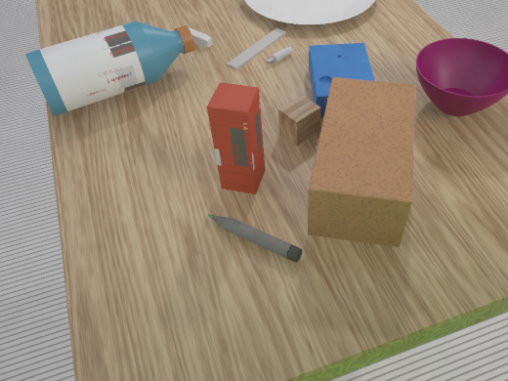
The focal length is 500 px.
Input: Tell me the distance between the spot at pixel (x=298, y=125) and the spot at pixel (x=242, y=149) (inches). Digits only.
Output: 3
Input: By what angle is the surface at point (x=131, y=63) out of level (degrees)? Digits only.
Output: 70
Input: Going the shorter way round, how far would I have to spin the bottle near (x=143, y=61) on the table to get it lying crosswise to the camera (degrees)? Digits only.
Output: 27
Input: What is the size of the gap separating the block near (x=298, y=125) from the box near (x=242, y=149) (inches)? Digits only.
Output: 2
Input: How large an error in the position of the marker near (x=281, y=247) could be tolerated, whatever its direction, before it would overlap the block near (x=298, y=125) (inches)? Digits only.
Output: 5
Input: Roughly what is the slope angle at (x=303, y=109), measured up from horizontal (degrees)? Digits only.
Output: 0
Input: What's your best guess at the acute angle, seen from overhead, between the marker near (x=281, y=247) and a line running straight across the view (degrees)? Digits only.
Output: 32
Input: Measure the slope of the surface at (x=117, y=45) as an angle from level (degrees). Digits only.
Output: 32
